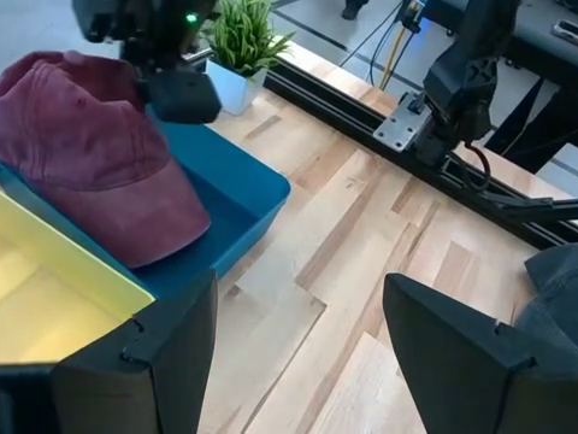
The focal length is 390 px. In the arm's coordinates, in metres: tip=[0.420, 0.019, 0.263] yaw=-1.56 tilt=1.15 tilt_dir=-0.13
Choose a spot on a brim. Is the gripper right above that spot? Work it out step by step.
Brim: at (142, 217)
Going straight down, the gripper lands: below the image
Offset right in the image ≈ -0.073 m
Offset up in the image ≈ 0.173 m
Image right, in the arm's axes = (cos(yaw), sin(yaw)) = (cos(-1.56), sin(-1.56)) = (0.011, -1.000)
Image up, in the arm's axes = (-sin(yaw), cos(yaw)) = (1.000, 0.011)
Move = offset right · image right + offset up · image up = -0.073 · (0.011, -1.000) + 0.173 · (1.000, 0.011) = (0.172, 0.075) m
Goal = tip + move = (0.420, 0.019) + (0.172, 0.075) = (0.592, 0.094) m
Length of the move = √(0.172² + 0.075²) = 0.188 m
Lined up (within 0.02 m)? 0.188 ≥ 0.02, so no
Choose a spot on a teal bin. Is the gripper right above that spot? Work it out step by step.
Teal bin: at (241, 188)
Going straight down, the gripper lands: below the image
Offset right in the image ≈ 0.015 m
Offset up in the image ≈ 0.274 m
Image right, in the arm's axes = (cos(yaw), sin(yaw)) = (cos(-1.56), sin(-1.56)) = (0.011, -1.000)
Image up, in the arm's axes = (-sin(yaw), cos(yaw)) = (1.000, 0.011)
Move = offset right · image right + offset up · image up = 0.015 · (0.011, -1.000) + 0.274 · (1.000, 0.011) = (0.274, -0.012) m
Goal = tip + move = (0.420, 0.019) + (0.274, -0.012) = (0.694, 0.007) m
Length of the move = √(0.274² + (-0.012)²) = 0.274 m
Lined up (within 0.02 m)? 0.274 ≥ 0.02, so no
